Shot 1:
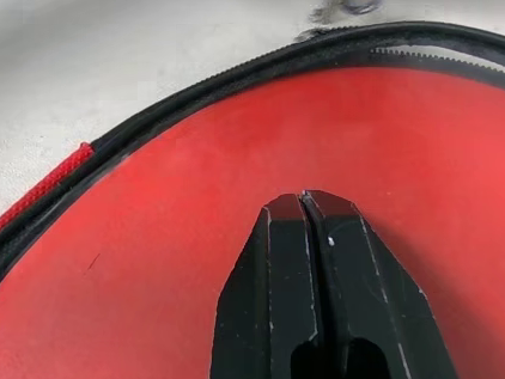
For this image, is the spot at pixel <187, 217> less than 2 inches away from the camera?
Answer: No
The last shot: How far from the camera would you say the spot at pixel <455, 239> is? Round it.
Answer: About 4 inches
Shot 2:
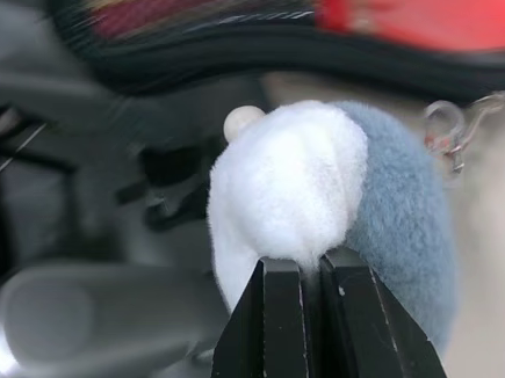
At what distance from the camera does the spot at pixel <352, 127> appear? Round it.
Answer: About 4 inches
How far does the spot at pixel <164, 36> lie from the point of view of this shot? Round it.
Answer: About 7 inches
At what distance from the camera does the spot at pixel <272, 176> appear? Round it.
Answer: About 4 inches
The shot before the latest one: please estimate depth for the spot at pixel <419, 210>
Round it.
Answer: About 4 inches
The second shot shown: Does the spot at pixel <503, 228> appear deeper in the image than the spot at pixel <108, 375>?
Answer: No
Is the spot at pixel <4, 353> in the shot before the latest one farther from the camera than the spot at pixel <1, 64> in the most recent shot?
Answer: No
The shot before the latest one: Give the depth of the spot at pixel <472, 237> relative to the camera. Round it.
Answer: About 4 inches
